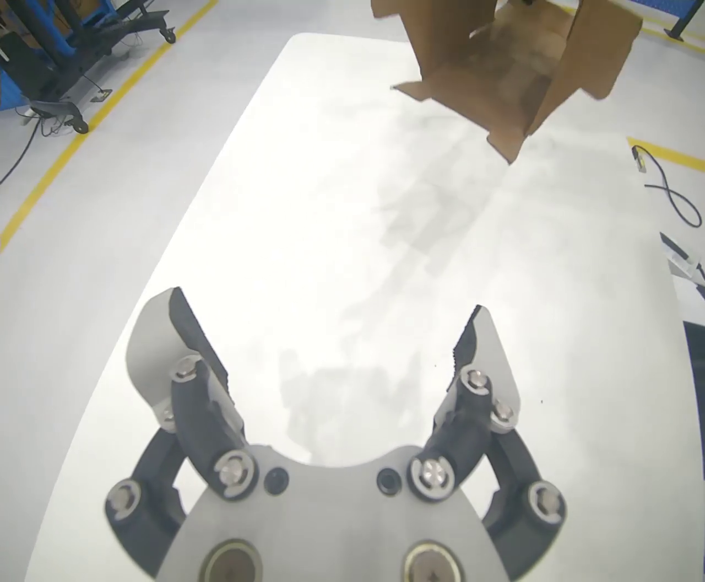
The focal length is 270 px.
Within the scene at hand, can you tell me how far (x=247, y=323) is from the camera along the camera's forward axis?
0.859 ft

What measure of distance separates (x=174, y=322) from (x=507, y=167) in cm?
42.3

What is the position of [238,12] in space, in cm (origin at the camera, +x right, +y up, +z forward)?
(-75.3, 217.7, 185.5)

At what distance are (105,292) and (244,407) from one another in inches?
43.82

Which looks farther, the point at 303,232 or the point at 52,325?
the point at 52,325

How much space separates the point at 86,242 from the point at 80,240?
0.04 meters

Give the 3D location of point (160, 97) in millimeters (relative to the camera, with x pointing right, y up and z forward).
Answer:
(-1041, 1169, 1461)

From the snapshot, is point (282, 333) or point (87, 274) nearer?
point (282, 333)

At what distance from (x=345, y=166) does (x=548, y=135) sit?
1.020 ft

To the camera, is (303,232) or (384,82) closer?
(303,232)

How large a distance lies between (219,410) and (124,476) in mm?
232

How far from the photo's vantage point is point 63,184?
1231 mm

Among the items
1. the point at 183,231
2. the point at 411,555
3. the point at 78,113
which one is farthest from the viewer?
the point at 78,113

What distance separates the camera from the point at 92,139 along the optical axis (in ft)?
4.44

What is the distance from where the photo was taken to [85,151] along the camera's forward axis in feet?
4.33

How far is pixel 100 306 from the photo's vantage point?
0.96m

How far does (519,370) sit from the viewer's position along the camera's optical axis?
24.0 centimetres

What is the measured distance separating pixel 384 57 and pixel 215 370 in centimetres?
58.2

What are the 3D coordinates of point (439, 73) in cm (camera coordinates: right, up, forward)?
(7.2, 15.5, 17.5)

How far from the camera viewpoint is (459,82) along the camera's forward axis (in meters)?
0.17

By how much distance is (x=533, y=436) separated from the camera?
0.22 m

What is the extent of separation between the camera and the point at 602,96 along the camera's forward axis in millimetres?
115

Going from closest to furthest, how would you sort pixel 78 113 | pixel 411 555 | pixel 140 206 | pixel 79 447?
1. pixel 411 555
2. pixel 79 447
3. pixel 140 206
4. pixel 78 113
